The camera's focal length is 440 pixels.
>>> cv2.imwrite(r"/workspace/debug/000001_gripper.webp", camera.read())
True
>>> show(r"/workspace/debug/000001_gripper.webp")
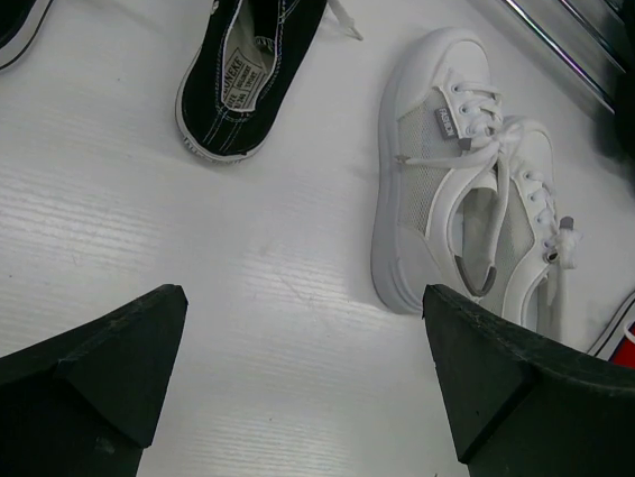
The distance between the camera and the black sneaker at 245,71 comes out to 30.7 centimetres.
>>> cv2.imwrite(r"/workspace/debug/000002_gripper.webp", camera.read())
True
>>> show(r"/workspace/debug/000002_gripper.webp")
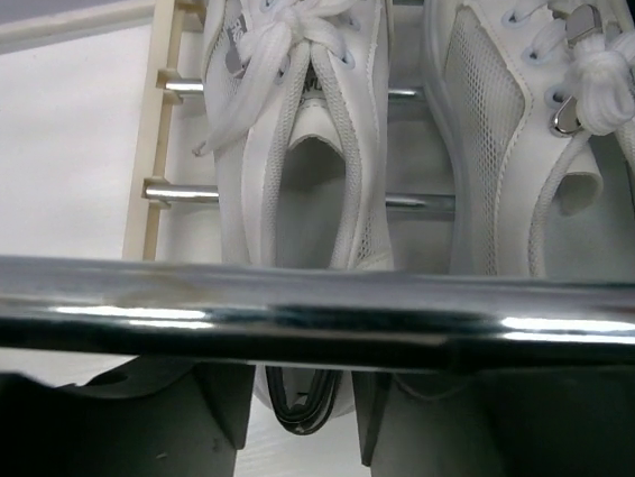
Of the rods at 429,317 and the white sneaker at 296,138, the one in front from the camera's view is the rods.
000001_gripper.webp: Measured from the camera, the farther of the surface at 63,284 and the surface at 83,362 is the surface at 63,284.
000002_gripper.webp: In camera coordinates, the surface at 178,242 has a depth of 23.7 centimetres.
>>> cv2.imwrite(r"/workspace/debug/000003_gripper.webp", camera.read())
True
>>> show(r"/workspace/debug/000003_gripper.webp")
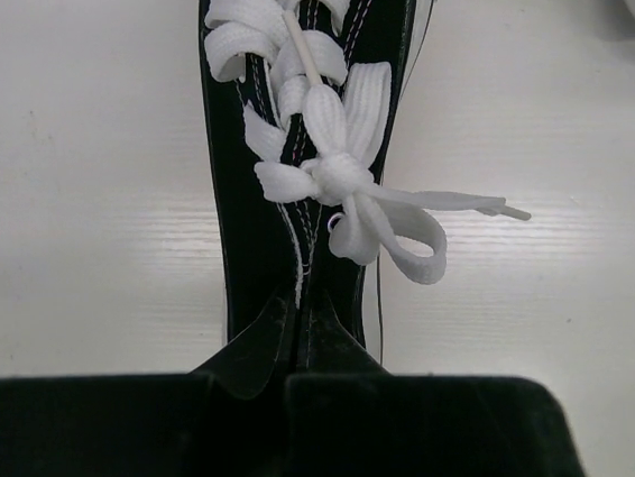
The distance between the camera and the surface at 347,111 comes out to 12.5 centimetres.
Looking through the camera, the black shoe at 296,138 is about 12.6 centimetres away.
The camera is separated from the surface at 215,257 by 26.5 centimetres.
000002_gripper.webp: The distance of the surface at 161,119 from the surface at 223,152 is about 8.8 centimetres.
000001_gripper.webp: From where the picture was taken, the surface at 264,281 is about 30.9 centimetres away.
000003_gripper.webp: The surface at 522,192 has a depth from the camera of 27.4 centimetres.
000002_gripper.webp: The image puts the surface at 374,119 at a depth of 13.6 centimetres.
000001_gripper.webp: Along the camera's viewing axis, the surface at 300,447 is 30.5 centimetres out.
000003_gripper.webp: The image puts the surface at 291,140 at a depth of 12.6 centimetres.
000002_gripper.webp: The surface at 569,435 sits 3.1 centimetres from the camera.
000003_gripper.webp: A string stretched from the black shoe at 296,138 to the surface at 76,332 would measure 21.0 centimetres.
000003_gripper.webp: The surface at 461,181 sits 27.2 centimetres from the camera.
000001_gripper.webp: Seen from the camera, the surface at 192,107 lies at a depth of 26.4 centimetres.
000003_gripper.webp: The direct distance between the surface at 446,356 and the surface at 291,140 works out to 19.5 centimetres.
